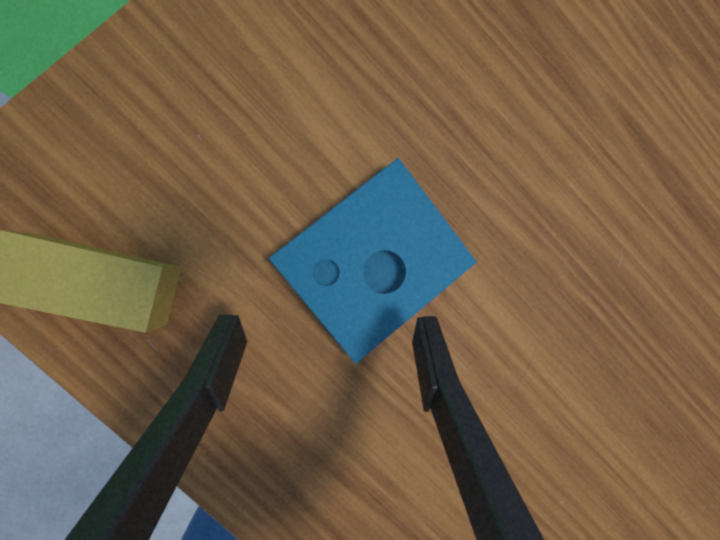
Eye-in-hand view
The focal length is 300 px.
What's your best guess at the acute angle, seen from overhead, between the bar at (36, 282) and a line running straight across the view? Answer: 14 degrees
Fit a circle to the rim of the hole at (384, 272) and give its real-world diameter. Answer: 0.023 metres
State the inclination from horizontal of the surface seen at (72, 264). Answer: 0 degrees
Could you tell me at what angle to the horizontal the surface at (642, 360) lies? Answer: 0 degrees
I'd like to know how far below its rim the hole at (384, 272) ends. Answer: 0.009 metres
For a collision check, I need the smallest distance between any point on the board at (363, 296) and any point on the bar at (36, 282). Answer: 0.048 metres
